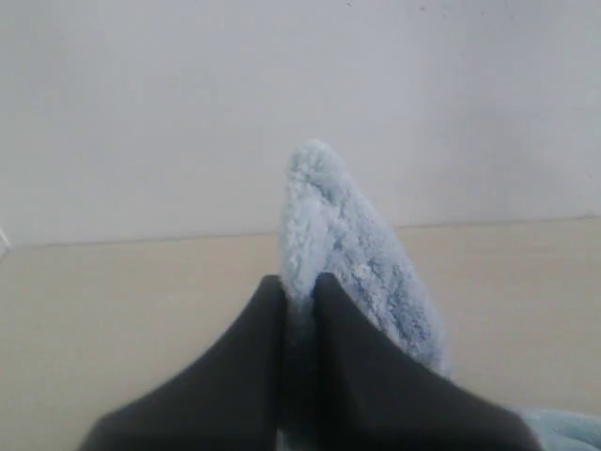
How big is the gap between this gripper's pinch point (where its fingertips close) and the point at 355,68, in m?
0.451

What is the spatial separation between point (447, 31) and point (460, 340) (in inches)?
12.98

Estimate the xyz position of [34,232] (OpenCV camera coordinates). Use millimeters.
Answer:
(-396, 42, 700)

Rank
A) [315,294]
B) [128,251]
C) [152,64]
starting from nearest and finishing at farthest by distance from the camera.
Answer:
[315,294], [152,64], [128,251]

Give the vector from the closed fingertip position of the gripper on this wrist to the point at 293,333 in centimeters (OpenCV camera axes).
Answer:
(-0.3, -0.2, -1.1)

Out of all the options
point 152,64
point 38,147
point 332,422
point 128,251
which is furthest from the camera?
point 128,251

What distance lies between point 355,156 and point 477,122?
0.491 feet

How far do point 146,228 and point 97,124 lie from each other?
174mm

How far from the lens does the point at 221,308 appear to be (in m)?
0.571

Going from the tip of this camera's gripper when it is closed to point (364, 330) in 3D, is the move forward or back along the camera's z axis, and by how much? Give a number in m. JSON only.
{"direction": "back", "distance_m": 0.033}

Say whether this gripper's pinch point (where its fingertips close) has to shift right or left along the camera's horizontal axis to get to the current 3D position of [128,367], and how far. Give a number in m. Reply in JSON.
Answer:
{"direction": "left", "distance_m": 0.188}

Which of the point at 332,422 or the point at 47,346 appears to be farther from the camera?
the point at 47,346

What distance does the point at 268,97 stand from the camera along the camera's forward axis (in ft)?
1.808

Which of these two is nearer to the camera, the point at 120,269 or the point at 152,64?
the point at 152,64

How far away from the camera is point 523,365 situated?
0.465 m

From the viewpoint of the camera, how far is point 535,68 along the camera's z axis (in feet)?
1.676

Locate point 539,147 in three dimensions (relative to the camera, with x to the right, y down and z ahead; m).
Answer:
(0.292, -0.070, 0.566)

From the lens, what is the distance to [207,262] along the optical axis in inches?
25.57

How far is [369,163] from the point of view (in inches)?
23.46

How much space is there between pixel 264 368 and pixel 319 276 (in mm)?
45

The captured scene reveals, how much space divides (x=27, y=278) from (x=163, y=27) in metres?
0.403

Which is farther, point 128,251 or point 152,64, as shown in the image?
point 128,251

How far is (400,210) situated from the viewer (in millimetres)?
639

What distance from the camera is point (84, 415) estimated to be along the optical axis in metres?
0.466

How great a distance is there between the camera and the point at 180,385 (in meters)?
0.067

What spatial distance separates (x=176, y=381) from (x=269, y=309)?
0.029 metres

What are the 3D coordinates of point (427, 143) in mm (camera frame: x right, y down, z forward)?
(160, -76, 574)
